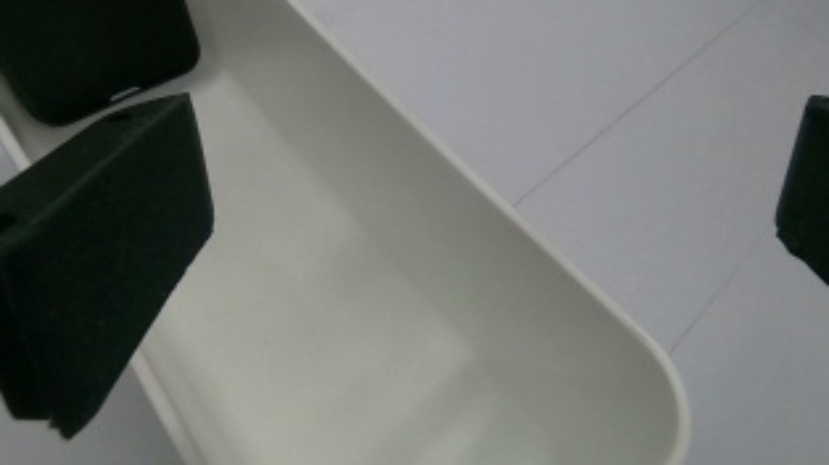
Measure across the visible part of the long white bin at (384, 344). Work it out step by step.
Actual size ≈ 9.6 cm
Opposite edges: (170, 429), (442, 148)
Apparent size = sqrt((442 - 170)^2 + (429 - 148)^2) = 391 px
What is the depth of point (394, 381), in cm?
21.6
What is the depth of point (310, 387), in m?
0.211
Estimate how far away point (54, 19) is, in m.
0.230
